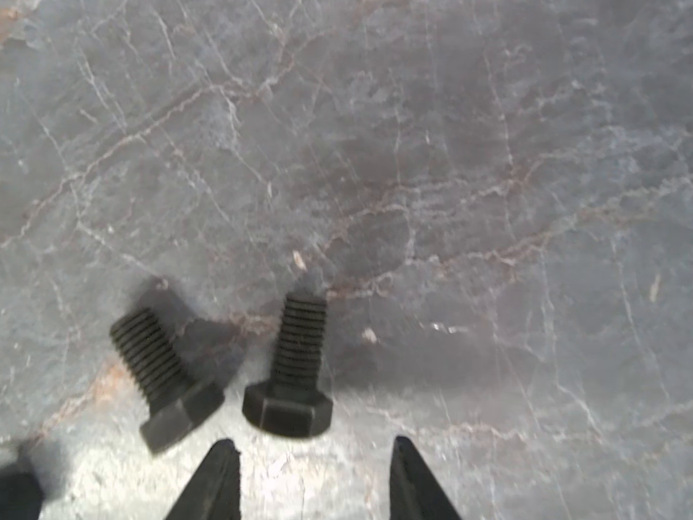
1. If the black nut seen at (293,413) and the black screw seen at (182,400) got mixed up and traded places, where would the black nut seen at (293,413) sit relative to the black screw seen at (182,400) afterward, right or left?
left
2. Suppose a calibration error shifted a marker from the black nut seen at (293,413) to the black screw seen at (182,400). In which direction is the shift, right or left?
left
